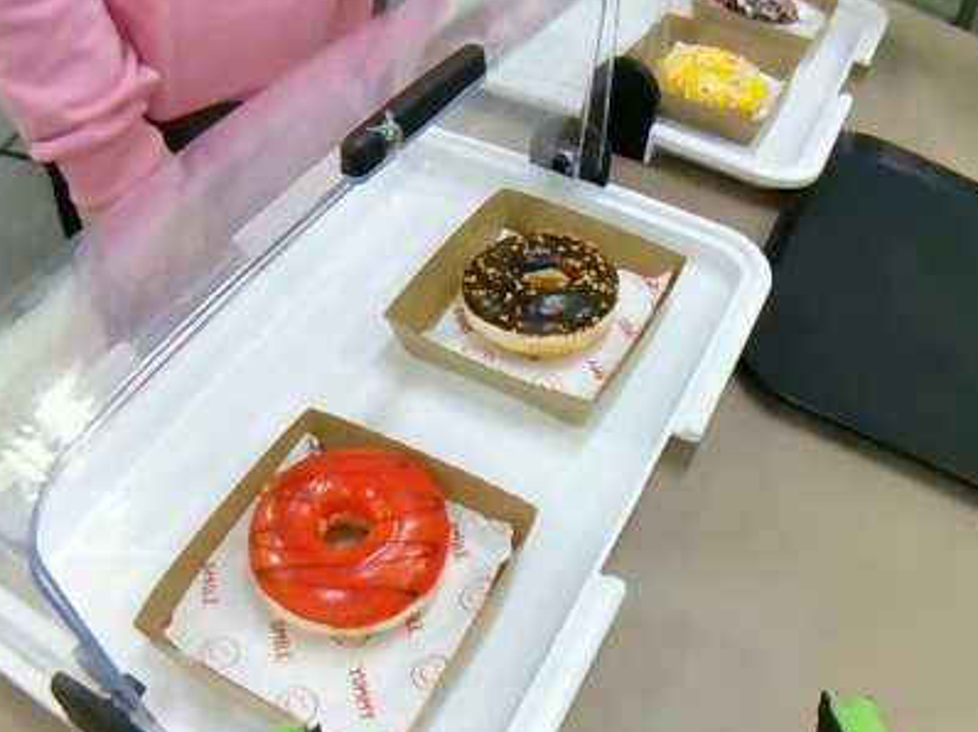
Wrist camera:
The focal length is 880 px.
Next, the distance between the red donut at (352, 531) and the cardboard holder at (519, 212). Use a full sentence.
From the red donut at (352, 531) to the cardboard holder at (519, 212) it is 0.263 m.
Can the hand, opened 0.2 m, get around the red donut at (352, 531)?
Yes
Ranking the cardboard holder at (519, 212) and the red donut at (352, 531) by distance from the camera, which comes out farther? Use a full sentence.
Measured from the camera, the farther of the cardboard holder at (519, 212) and the red donut at (352, 531) is the cardboard holder.
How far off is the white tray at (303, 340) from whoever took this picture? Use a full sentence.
The white tray at (303, 340) has a depth from the camera of 0.505 m.
